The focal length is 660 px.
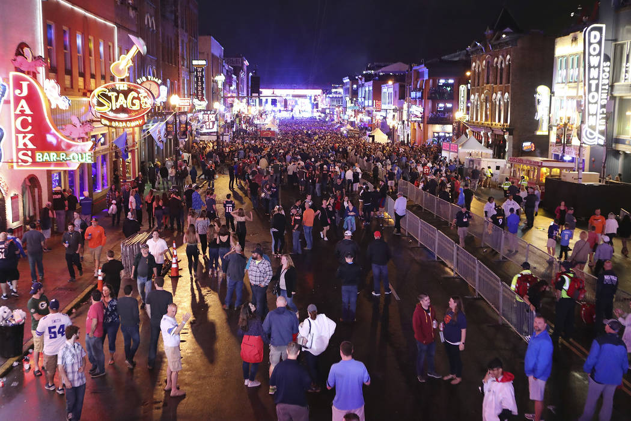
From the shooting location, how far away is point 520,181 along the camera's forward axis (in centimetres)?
3275

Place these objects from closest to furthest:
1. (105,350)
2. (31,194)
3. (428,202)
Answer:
(105,350), (31,194), (428,202)

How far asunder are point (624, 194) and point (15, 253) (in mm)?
21991

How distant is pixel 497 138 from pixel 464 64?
23.6m

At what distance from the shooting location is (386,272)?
46.5 ft

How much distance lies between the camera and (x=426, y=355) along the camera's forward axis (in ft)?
33.7

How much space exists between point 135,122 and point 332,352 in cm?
1435

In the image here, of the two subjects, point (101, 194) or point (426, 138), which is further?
point (426, 138)

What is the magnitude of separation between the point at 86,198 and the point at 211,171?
497 inches

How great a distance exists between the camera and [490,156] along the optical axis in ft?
143

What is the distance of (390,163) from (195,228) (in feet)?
88.2

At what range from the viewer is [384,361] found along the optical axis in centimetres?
1080

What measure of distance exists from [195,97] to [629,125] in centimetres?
4157

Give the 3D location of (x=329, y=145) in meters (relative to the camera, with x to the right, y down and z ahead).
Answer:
(1.33, -6.13, 61.78)

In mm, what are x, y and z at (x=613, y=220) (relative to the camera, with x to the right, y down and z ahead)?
(8363, 278, 18406)

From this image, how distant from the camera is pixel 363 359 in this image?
1089 cm

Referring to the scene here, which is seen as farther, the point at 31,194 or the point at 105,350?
the point at 31,194

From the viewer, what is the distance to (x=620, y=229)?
22.6m

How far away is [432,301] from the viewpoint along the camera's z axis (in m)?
14.4

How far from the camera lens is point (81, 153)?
695 inches

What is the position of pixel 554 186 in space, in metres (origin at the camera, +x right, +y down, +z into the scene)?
(10.18, -1.03, 27.92)

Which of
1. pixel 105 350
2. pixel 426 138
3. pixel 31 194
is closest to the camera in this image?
pixel 105 350
